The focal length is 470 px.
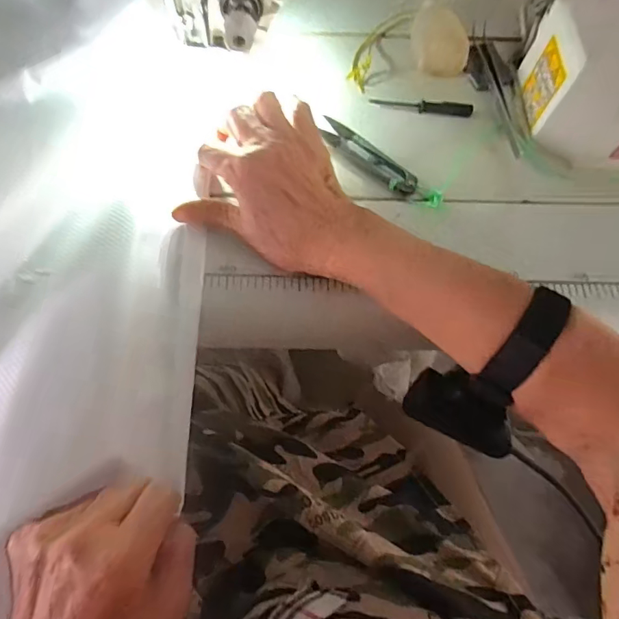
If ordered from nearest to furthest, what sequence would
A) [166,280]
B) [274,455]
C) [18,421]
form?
[18,421] → [166,280] → [274,455]

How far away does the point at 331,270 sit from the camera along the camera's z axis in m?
0.303

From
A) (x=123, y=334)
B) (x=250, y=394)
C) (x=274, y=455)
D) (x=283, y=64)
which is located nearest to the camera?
(x=123, y=334)

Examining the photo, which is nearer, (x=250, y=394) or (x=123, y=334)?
(x=123, y=334)

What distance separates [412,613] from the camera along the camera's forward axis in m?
0.348

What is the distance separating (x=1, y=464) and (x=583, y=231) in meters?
0.405

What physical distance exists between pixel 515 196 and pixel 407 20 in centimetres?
18.8

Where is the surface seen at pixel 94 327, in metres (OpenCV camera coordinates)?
(-0.129, 0.011, 0.278)

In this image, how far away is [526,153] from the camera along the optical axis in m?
0.381

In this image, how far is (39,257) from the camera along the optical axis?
1.027ft

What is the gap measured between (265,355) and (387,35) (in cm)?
49.2

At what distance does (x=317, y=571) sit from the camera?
383 millimetres

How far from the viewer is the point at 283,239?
0.987 feet

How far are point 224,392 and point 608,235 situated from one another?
0.432 meters

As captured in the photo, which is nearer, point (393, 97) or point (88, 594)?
point (88, 594)

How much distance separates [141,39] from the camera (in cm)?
35.1

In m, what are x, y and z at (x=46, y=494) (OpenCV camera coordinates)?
(-0.133, 0.094, 0.236)

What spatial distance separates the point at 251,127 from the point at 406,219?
0.418 feet

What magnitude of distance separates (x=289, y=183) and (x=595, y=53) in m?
0.210

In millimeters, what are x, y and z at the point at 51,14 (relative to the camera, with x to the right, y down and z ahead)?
(-217, -248, 387)

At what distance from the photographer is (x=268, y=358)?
2.539 ft

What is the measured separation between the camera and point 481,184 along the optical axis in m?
0.368

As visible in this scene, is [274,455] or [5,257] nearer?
[5,257]
